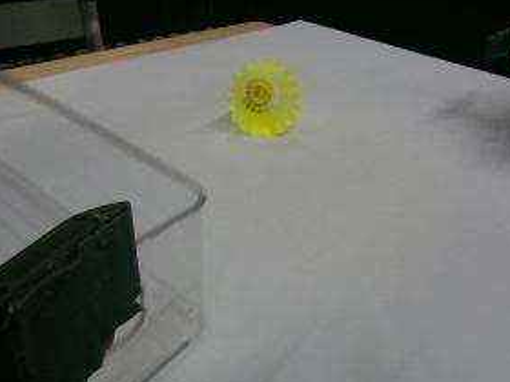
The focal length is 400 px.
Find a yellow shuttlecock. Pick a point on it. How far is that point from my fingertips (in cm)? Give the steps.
Where the fingertips would meet: at (331, 226), depth ≈ 11.2 cm
Yellow shuttlecock: at (265, 91), depth ≈ 34.2 cm
Ahead = object depth − fingertip depth = 34.2 − 11.2 = 23.0 cm
Right of the fingertips ≈ -3.5 cm
Down from the fingertips ≈ -10.3 cm
Straight-line distance = √(ahead² + right² + down²) = √(23.0² + (-3.5)² + (-10.3)²) = 25.4 cm
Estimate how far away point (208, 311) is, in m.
0.197
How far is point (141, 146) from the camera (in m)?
0.311
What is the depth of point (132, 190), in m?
0.181
